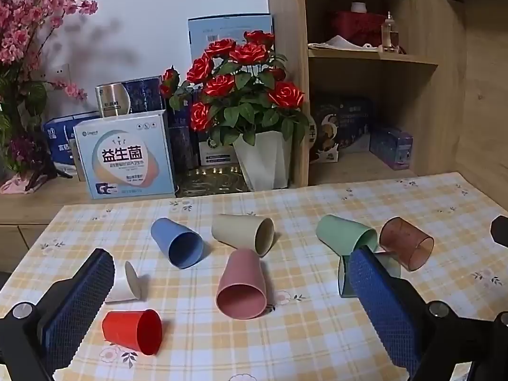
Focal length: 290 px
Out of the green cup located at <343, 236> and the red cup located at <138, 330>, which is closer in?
The red cup.
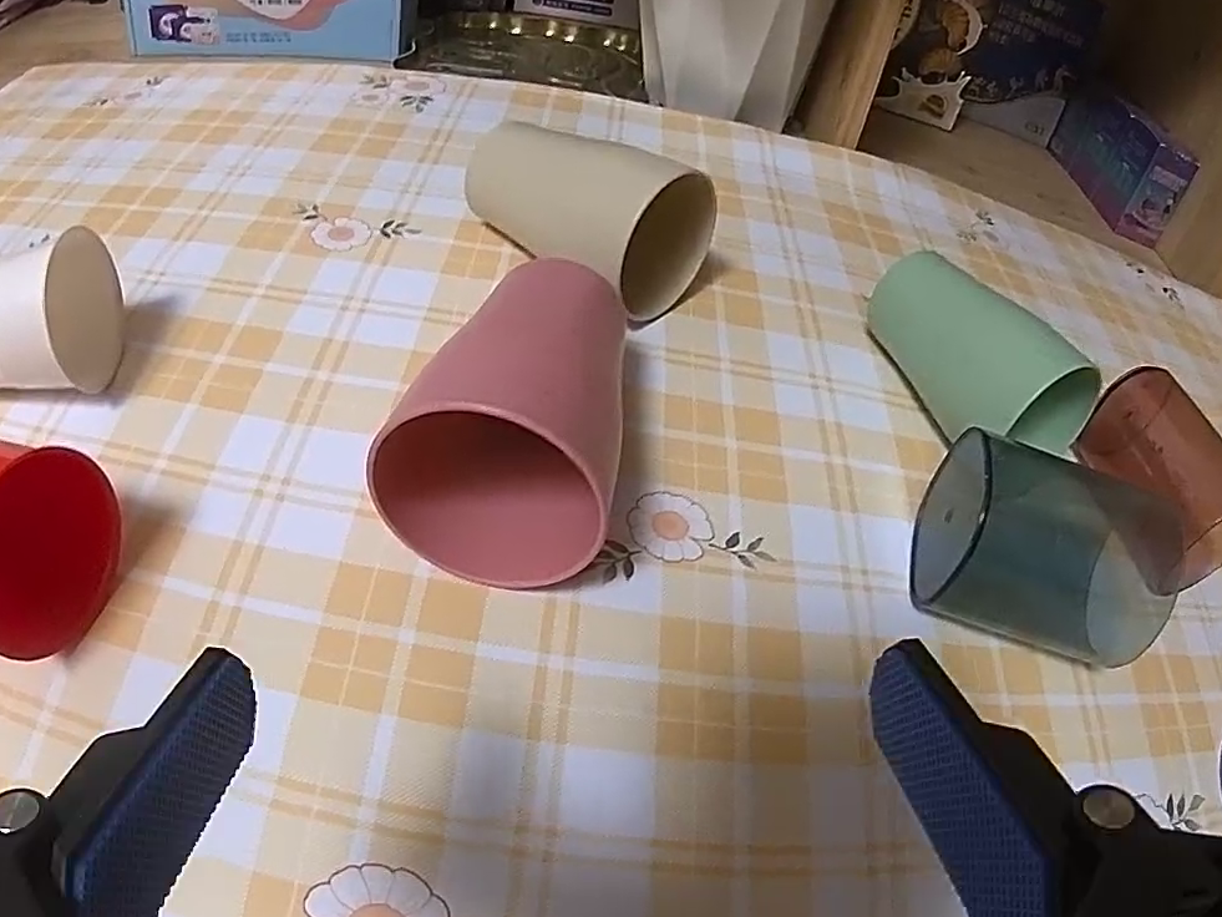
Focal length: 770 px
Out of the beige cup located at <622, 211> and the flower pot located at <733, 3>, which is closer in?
The beige cup.
